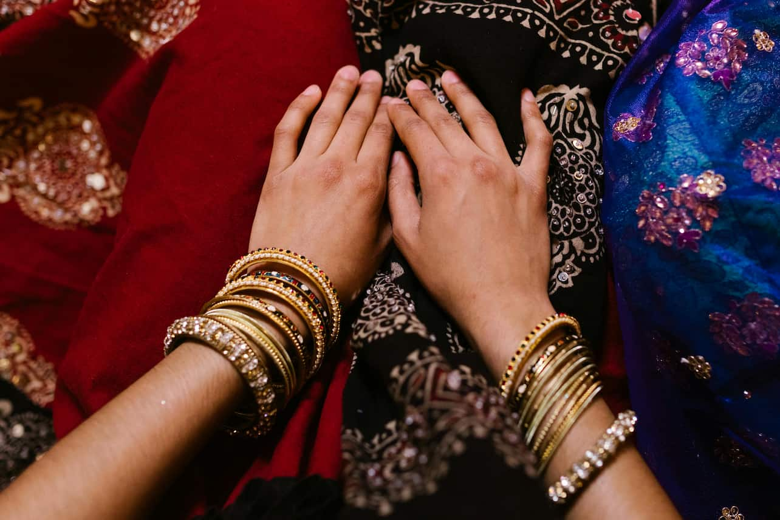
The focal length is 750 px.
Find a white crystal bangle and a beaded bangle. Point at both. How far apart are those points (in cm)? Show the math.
White crystal bangle: at (593, 459), depth ≈ 39.2 cm
Beaded bangle: at (236, 359), depth ≈ 40.7 cm
Gap in the image plane ≈ 19.6 cm
Depth gap = 40.7 − 39.2 = 1.5 cm
Distance = √(gap in the image plane² + depth gap²) = √(19.6² + 1.5²) = 19.7 cm
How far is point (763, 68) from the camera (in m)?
0.43
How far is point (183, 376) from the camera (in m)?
0.40
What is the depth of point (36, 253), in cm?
49.5
